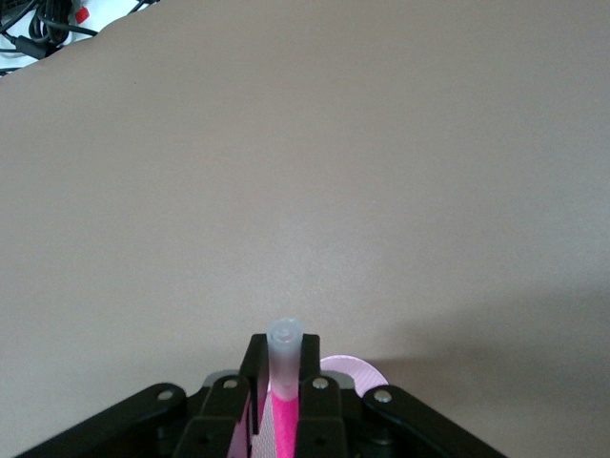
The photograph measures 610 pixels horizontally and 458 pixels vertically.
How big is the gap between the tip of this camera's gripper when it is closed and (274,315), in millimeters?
158

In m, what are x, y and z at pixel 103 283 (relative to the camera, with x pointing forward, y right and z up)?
(0.390, -0.217, -0.054)

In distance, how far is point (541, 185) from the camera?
26.7 cm

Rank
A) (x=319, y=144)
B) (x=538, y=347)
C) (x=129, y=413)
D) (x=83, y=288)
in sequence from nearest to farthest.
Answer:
(x=129, y=413)
(x=538, y=347)
(x=319, y=144)
(x=83, y=288)

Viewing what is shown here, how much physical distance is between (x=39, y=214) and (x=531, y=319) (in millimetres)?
519

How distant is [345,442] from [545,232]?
24.3 cm

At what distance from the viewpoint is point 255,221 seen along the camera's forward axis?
34.1cm

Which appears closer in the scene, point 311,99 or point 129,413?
point 129,413

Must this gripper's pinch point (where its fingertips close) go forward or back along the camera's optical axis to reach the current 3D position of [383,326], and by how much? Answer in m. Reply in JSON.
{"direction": "forward", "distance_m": 0.125}

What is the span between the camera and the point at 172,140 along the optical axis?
15.25 inches

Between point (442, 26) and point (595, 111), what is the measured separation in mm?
135

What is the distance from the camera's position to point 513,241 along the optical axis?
0.268 m

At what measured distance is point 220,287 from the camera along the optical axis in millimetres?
343

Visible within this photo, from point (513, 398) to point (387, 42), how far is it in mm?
299

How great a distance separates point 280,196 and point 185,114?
0.481 ft

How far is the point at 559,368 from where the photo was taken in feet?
0.810

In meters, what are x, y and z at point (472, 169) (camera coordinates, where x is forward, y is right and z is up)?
(0.284, 0.127, 0.049)

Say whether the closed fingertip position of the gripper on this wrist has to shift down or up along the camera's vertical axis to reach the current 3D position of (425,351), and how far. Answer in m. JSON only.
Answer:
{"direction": "down", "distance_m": 0.027}

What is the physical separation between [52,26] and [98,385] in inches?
16.23

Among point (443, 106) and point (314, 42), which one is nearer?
point (443, 106)

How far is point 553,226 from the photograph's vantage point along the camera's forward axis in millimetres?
261

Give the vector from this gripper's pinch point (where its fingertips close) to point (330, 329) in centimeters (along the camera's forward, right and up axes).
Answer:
(13.8, 2.9, -1.7)

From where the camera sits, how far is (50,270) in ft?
1.374

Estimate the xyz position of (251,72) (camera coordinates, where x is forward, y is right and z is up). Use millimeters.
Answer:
(367, -56, 160)

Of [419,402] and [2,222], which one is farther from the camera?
[2,222]

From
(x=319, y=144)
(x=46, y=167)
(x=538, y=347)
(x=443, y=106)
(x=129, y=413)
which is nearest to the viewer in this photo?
(x=129, y=413)

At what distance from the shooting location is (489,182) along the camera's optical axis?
279mm
